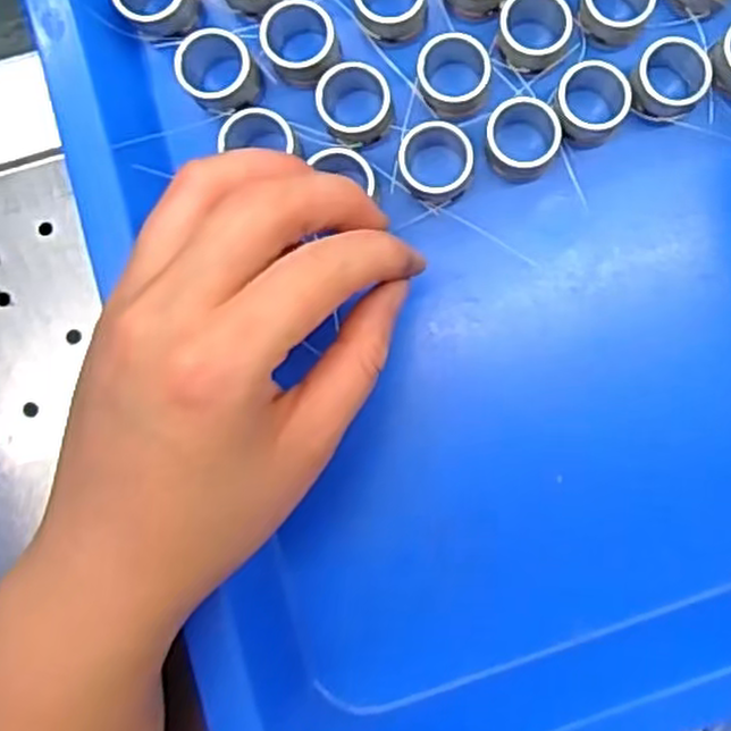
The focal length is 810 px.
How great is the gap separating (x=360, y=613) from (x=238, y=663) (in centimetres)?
4.0

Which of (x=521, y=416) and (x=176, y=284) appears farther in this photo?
(x=521, y=416)

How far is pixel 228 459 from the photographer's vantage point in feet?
0.67

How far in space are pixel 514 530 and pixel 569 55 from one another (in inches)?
6.59

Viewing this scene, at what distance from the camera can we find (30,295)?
0.30 m

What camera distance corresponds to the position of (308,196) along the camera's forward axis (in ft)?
0.70

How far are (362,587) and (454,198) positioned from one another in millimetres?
133

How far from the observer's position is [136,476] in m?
0.21

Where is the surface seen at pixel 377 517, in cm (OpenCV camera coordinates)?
(0.6, 4.8, 28.1)

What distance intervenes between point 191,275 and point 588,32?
0.17 m

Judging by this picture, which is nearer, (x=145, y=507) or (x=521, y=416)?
(x=145, y=507)

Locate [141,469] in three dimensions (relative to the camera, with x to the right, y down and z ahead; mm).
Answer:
(-50, 22, 205)

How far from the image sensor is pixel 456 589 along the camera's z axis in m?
0.28

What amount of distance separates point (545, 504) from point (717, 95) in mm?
158

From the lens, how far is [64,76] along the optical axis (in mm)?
263

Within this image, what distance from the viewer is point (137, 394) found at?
0.656ft

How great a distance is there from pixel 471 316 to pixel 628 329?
56 millimetres

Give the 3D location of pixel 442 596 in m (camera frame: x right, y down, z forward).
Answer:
(0.028, 0.075, 0.282)

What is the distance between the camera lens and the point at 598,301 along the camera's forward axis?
0.28 meters

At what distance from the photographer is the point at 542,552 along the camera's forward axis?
281 millimetres
